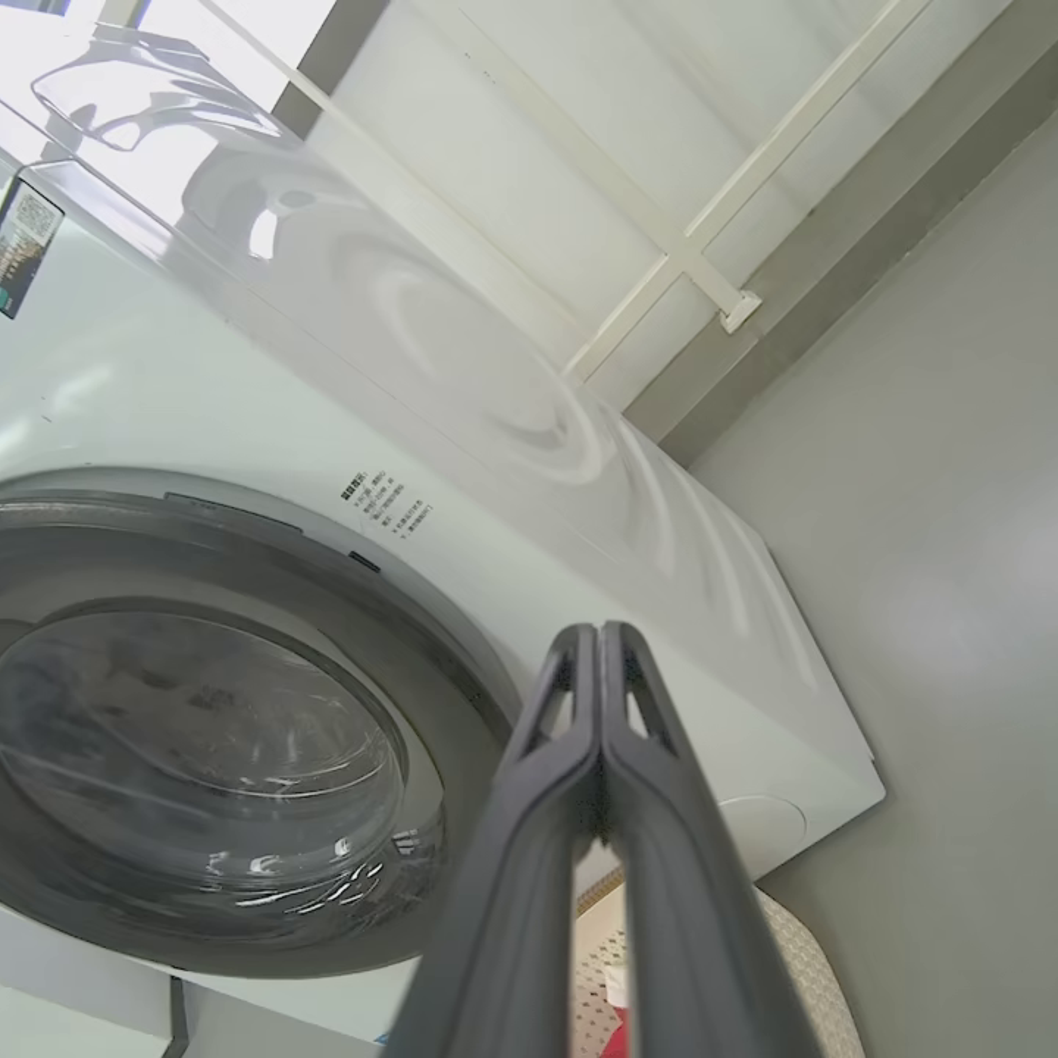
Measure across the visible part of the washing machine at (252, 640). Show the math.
Actual size ≈ 64.3 cm
Opposite edges: (153, 963), (384, 215)
Size in the image = sqrt((384 - 153)^2 + (963 - 215)^2) = 783 px
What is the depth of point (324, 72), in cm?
109.9
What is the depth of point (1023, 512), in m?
0.665
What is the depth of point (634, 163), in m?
1.186
